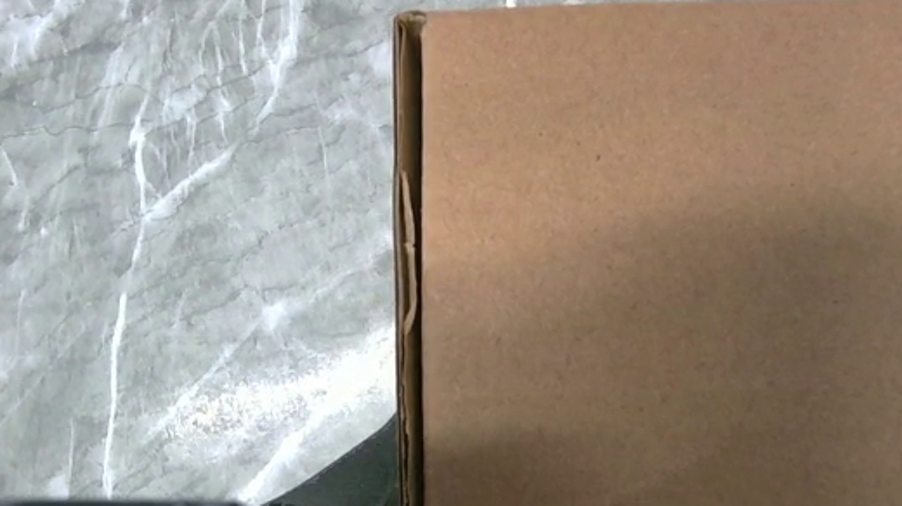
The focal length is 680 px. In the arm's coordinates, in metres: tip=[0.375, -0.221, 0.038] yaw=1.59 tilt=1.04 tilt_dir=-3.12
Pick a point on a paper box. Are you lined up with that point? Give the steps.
Paper box: pixel (720, 240)
Going straight down, the gripper lands at: (465, 391)
Offset right in the picture ≈ 0.032 m
Offset up in the picture ≈ 0.012 m
Picture right, in the arm's axes = (cos(yaw), sin(yaw)) = (cos(1.59), sin(1.59)) = (-0.019, 1.000)
Picture up, in the arm's axes = (-sin(yaw), cos(yaw)) = (-1.000, -0.019)
Move = offset right × picture right + offset up × picture up = 0.032 × (-0.019, 1.000) + 0.012 × (-1.000, -0.019) = (-0.013, 0.032) m
New position = tip + move = (0.375, -0.221) + (-0.013, 0.032) = (0.362, -0.189) m
Distance to move = √((-0.013)² + 0.032²) = 0.035 m
Lined up (within 0.02 m)? 0.035 ≥ 0.02, so no
